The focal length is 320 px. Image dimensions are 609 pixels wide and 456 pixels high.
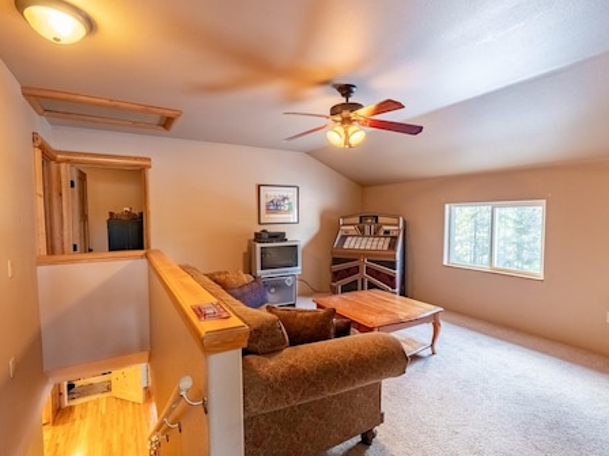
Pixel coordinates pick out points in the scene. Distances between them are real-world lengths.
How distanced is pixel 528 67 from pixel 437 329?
2411 millimetres

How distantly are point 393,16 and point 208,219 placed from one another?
3.63 metres

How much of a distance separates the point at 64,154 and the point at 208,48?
2.71 meters

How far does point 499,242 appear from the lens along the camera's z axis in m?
4.39

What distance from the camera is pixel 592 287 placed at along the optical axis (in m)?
3.47

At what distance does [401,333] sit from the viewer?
3855 mm

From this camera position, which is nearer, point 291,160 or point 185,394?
point 185,394

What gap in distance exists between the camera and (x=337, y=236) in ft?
19.0

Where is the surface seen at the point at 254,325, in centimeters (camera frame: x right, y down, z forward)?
(-26, 50, 161)

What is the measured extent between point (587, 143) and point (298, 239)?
380 centimetres

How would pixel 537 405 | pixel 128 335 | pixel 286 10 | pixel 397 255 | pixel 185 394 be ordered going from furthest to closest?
pixel 397 255 > pixel 128 335 > pixel 537 405 > pixel 286 10 > pixel 185 394

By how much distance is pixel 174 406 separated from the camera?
1.52 m

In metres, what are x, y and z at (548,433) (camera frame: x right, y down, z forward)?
(1.62, 1.38, 2.18)

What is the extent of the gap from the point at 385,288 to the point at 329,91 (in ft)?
10.8

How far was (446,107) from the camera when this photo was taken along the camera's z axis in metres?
3.34

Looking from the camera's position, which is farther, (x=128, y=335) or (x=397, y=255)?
(x=397, y=255)

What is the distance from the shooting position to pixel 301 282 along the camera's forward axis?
5643mm

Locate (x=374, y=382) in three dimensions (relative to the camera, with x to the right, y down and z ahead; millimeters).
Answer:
(406, 921, 1895)

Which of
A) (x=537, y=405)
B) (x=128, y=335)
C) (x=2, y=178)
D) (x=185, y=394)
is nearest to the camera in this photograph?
(x=185, y=394)

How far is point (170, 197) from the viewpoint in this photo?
14.3ft

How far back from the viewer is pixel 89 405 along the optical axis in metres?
4.41

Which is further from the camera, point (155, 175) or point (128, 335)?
point (155, 175)

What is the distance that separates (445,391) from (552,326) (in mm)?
2029
